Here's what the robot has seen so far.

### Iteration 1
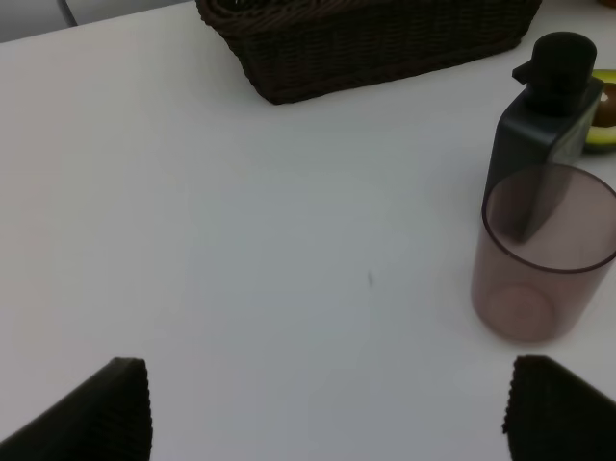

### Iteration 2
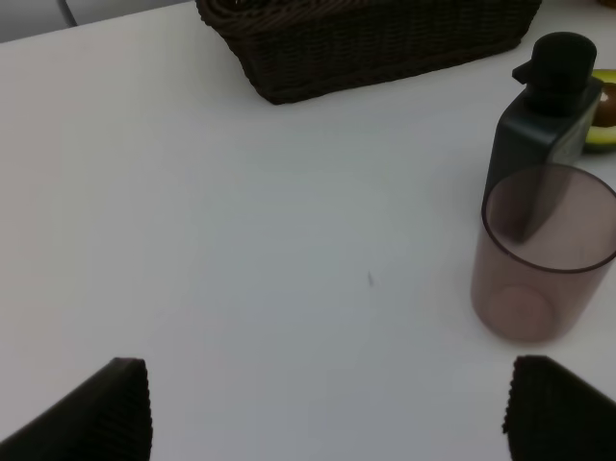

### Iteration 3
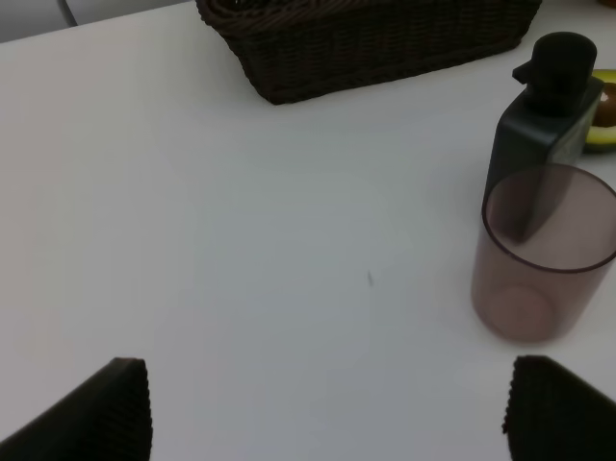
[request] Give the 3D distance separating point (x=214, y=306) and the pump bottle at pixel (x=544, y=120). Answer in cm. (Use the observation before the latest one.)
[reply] 23.6 cm
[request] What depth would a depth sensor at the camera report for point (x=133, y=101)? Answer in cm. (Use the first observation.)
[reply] 52.0 cm
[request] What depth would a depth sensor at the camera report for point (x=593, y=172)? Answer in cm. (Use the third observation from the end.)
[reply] 43.7 cm
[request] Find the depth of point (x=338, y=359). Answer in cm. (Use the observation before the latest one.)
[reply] 36.5 cm
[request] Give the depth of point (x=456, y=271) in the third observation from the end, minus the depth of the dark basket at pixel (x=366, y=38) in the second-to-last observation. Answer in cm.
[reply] -7.4 cm
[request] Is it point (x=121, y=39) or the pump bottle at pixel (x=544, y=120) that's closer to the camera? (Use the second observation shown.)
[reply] The pump bottle at pixel (x=544, y=120)
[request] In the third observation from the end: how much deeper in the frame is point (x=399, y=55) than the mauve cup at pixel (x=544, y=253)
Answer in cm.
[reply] 12.8 cm
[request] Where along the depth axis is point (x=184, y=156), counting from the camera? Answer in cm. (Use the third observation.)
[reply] 47.6 cm
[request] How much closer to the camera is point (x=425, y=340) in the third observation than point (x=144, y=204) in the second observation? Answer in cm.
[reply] 8.1 cm
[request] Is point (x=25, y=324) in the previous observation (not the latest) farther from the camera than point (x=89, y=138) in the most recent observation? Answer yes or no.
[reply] No
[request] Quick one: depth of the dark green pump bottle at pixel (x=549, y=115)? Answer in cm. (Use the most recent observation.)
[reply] 34.1 cm
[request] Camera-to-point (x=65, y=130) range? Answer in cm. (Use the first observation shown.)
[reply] 50.4 cm
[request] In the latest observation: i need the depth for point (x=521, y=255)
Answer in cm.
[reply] 37.4 cm
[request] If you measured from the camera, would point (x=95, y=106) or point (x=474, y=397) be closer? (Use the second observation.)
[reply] Point (x=474, y=397)
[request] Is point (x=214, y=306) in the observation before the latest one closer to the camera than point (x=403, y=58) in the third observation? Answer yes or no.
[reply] Yes
